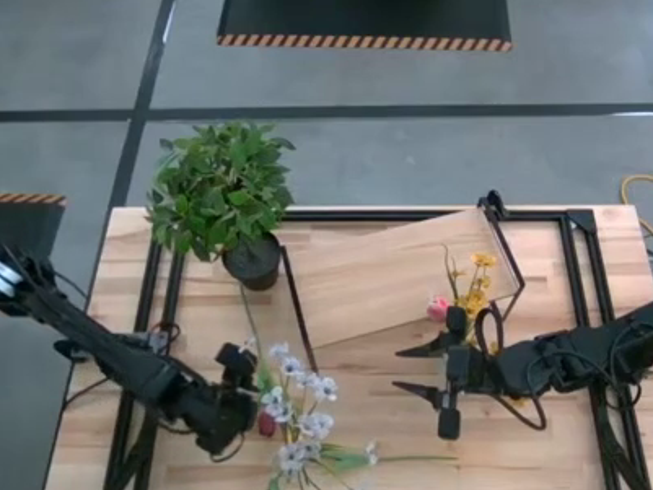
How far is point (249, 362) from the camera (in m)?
0.885
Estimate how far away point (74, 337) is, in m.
0.702
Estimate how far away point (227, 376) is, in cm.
90.9
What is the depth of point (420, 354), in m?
0.775
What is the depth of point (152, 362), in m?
0.743
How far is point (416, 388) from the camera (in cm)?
74.8
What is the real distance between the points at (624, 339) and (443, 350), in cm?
24.3
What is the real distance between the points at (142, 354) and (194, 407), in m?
0.107
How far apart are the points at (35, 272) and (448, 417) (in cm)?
61.5
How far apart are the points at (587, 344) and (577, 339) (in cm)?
1.4
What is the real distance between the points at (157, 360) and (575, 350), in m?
0.585
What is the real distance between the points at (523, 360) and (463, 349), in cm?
7.9
